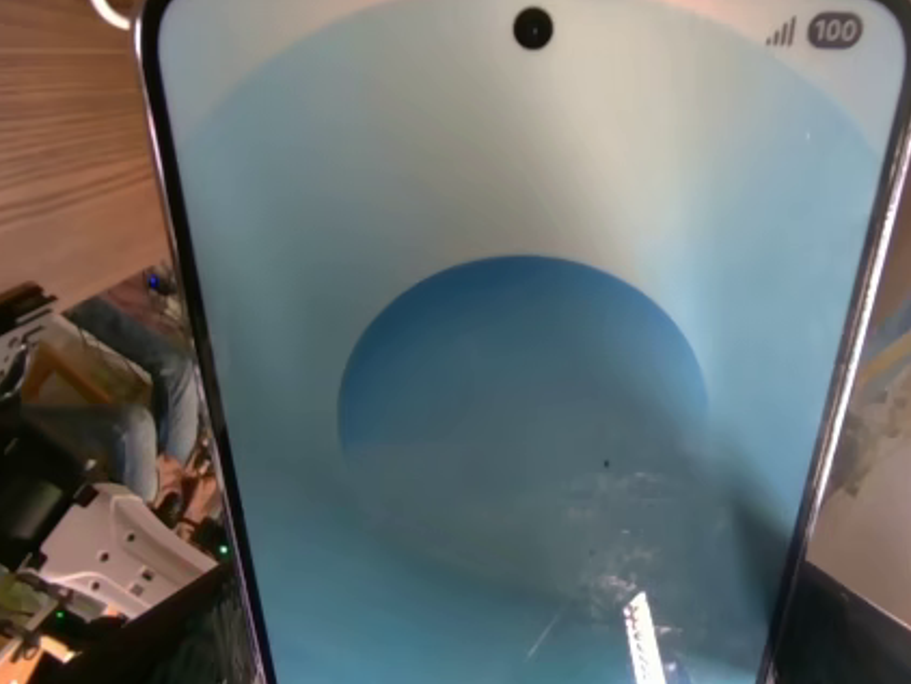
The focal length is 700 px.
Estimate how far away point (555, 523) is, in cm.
8.5
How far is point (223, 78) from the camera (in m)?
0.065
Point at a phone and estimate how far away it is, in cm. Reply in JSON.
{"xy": [529, 173], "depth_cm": 6.7}
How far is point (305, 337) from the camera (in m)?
0.075
